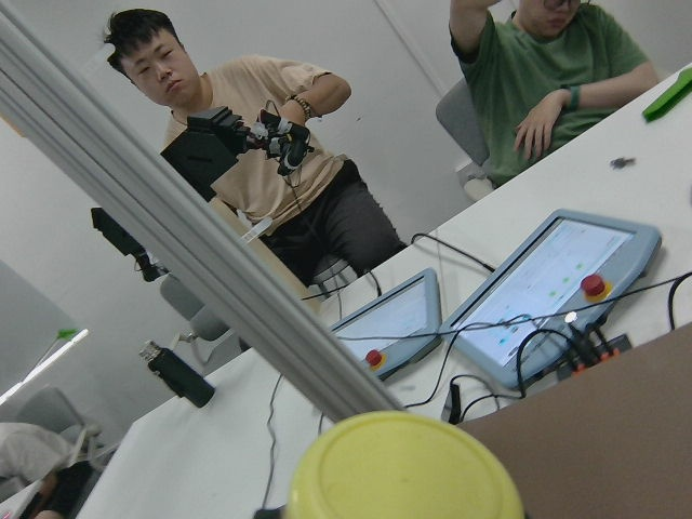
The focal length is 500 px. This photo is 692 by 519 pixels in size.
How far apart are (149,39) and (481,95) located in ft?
3.022

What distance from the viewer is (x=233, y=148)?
42.35 inches

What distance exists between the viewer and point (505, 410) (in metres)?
0.528

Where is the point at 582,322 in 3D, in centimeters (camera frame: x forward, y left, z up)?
(63.6, -29.9, -8.3)

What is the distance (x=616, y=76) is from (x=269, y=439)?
125.5cm

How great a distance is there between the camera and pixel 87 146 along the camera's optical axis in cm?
39.7

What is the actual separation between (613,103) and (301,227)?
93.3 cm

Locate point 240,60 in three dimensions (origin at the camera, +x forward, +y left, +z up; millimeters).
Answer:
(1551, 331, 614)

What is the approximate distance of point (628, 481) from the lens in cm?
39.5

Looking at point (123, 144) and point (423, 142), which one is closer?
point (123, 144)

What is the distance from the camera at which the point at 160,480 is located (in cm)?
119.4

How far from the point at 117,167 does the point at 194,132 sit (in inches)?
27.04

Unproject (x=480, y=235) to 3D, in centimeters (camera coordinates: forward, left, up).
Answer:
(103.3, -27.5, 4.7)

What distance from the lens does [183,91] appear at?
4.693 feet

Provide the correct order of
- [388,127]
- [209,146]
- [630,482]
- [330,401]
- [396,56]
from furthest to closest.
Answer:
[388,127], [396,56], [209,146], [330,401], [630,482]

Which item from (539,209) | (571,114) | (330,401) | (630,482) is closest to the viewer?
(630,482)

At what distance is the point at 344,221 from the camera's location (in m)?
1.453

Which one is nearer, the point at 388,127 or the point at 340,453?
the point at 340,453

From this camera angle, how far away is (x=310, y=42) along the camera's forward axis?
7.025ft

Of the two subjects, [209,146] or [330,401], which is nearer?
[330,401]

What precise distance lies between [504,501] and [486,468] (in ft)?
0.034

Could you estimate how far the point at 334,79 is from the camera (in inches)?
57.49

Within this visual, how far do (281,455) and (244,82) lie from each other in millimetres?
1111
